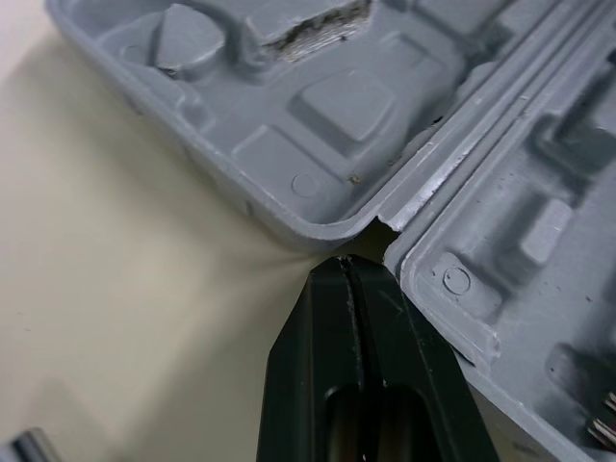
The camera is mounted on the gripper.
Q: Which is farther from the spot the photo was taken from, the spot at pixel x=439, y=93 or the spot at pixel x=575, y=368?
A: The spot at pixel x=439, y=93.
Q: Q: distance between the spot at pixel x=569, y=88 and the spot at pixel x=159, y=418?
A: 0.147 m.
Q: What's the z-distance of the spot at pixel x=308, y=254 from the camera?
A: 0.098 m.
Q: Which object has the greater depth, the spot at pixel x=159, y=418 or the spot at pixel x=113, y=150?
A: The spot at pixel x=113, y=150.
Q: Tell me how far into the scene the spot at pixel x=569, y=88 sits, measured from the camera.
A: 0.119 m.
Q: distance from camera to the spot at pixel x=115, y=54?
A: 0.109 m.
